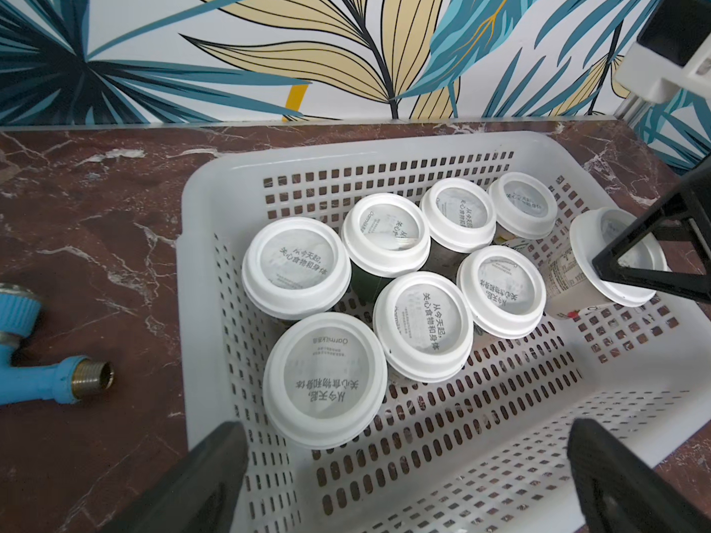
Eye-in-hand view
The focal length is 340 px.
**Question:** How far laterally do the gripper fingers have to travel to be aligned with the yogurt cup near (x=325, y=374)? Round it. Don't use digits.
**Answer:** Two inches left.

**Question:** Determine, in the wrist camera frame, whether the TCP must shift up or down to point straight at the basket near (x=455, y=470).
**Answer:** Down.

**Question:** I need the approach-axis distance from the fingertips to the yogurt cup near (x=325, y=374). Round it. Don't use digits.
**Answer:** Three inches.

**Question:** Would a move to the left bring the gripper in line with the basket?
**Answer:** Nope.

